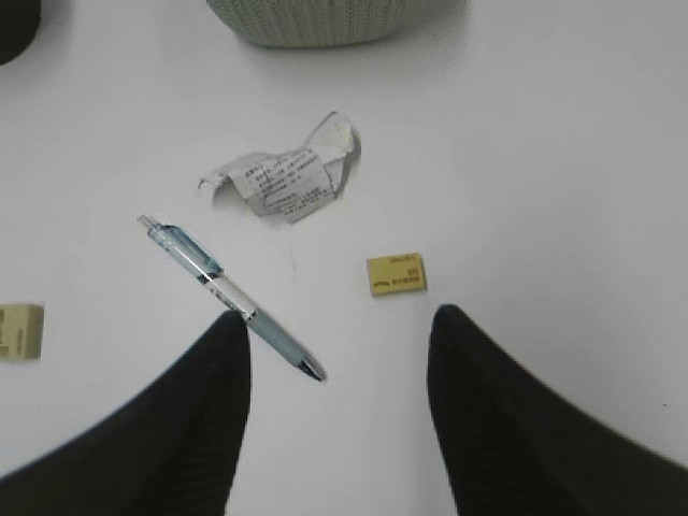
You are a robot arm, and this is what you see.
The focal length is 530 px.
> Report the depth value at the waste paper at column 282, row 177.
Options: 6.0 inches | 11.6 inches
11.6 inches
> Report the depth value at the eraser at column 397, row 274.
Options: 26.0 inches | 12.1 inches
12.1 inches
> depth from camera for the surface at column 416, row 142
Options: 6.2 inches | 13.2 inches
13.2 inches
> In this photo, does the surface at column 20, row 182 lie less than 20 inches from the point the shot was taken from?
Options: No | Yes
Yes
> camera to the blue pen at column 231, row 300 distance pls
Options: 5.8 inches | 12.2 inches | 2.7 inches
12.2 inches
> For this photo, is the surface at column 310, row 163 or the surface at column 63, row 58 closer to the camera?
Options: the surface at column 63, row 58 | the surface at column 310, row 163
the surface at column 310, row 163
